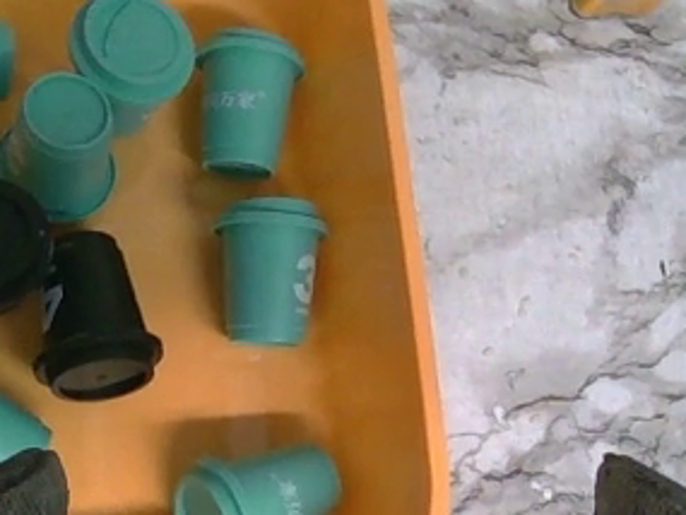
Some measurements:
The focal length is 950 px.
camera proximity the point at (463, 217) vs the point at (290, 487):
point at (290, 487)
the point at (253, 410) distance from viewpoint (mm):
298
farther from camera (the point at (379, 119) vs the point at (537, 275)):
point at (537, 275)
